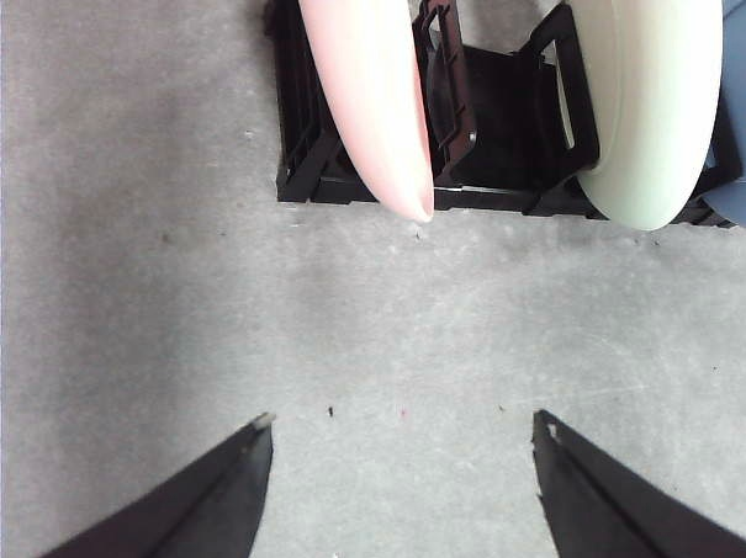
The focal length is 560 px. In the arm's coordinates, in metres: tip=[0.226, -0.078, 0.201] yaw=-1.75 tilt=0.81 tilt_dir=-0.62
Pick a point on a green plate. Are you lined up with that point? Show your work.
Green plate: pixel (646, 105)
Where the gripper would land if it went straight down: (256, 474)
Error right in the picture ≈ 0.137 m
Error up in the picture ≈ 0.157 m
Picture right, in the arm's axes = (cos(yaw), sin(yaw)) = (cos(-1.75), sin(-1.75)) = (-0.178, -0.984)
Picture up, in the arm's axes = (-sin(yaw), cos(yaw)) = (0.984, -0.178)
Move = error right × picture right + error up × picture up = 0.137 × (-0.178, -0.984) + 0.157 × (0.984, -0.178) = (0.130, -0.163) m
Target = tip + move = (0.226, -0.078) + (0.130, -0.163) = (0.356, -0.241) m
Distance to move = √(0.130² + (-0.163)²) = 0.208 m
Lined up (within 0.02 m)? 0.208 ≥ 0.02, so no
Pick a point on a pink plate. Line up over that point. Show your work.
Pink plate: pixel (370, 100)
Where the gripper would land if it went straight down: (256, 474)
Error right in the picture ≈ 0.009 m
Error up in the picture ≈ 0.131 m
Picture right, in the arm's axes = (cos(yaw), sin(yaw)) = (cos(-1.75), sin(-1.75)) = (-0.178, -0.984)
Picture up, in the arm's axes = (-sin(yaw), cos(yaw)) = (0.984, -0.178)
Move = error right × picture right + error up × picture up = 0.009 × (-0.178, -0.984) + 0.131 × (0.984, -0.178) = (0.127, -0.032) m
Target = tip + move = (0.226, -0.078) + (0.127, -0.032) = (0.353, -0.110) m
Distance to move = √(0.127² + (-0.032)²) = 0.131 m
Lined up before the move (within 0.02 m)? 0.131 ≥ 0.02, so no
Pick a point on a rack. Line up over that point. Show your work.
Rack: pixel (493, 118)
Where the gripper would land if it went straight down: (256, 474)
Error right in the picture ≈ 0.139 m
Error up in the picture ≈ 0.238 m
Picture right, in the arm's axes = (cos(yaw), sin(yaw)) = (cos(-1.75), sin(-1.75)) = (-0.178, -0.984)
Picture up, in the arm's axes = (-sin(yaw), cos(yaw)) = (0.984, -0.178)
Move = error right × picture right + error up × picture up = 0.139 × (-0.178, -0.984) + 0.238 × (0.984, -0.178) = (0.209, -0.179) m
Target = tip + move = (0.226, -0.078) + (0.209, -0.179) = (0.435, -0.257) m
Distance to move = √(0.209² + (-0.179)²) = 0.275 m
Lined up before the move (within 0.02 m)? 0.275 ≥ 0.02, so no
